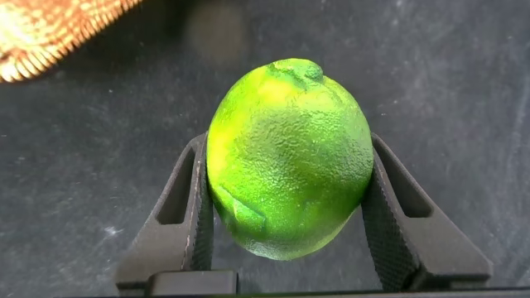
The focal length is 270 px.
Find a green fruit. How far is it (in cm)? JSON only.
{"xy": [290, 154], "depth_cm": 7.2}
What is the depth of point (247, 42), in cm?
14.7
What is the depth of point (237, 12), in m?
0.144
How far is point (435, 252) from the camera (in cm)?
6.3
